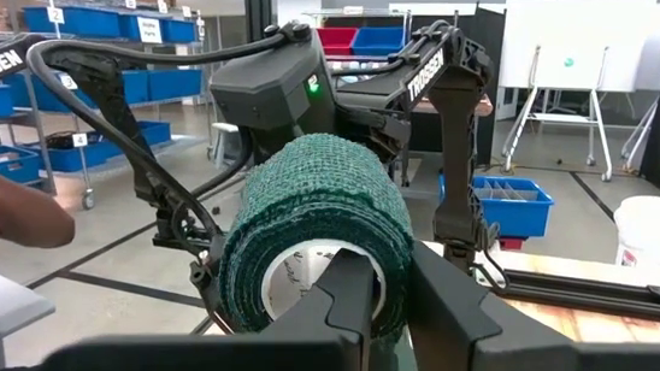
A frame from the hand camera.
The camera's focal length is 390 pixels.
1. Quick one: depth of point (543, 117)?
A) 9.71 metres
B) 2.72 metres
C) 6.35 metres
D) 4.16 metres
D
2. Looking at this photo, is point (42, 251) farther from the camera than the green bandage roll at (310, 229)?
A) Yes
B) No
A
3. please estimate depth for point (111, 3)
A) 3.21 metres
B) 5.73 metres
C) 10.25 metres
D) 18.32 metres
A
4. Is point (337, 22) at less than 7 metres from the camera?
A) Yes
B) No
A
5. Let me know the depth of point (139, 271).
A) 11.33 metres
B) 2.38 metres
C) 5.19 metres
B
6. What depth does the camera see point (300, 48) at?
A) 0.05 metres
B) 0.11 metres
C) 0.24 metres
C
7. how far the green bandage roll at (310, 229) from point (543, 117)
A) 8.34 metres
B) 4.78 metres
C) 25.47 metres
D) 14.58 metres
B
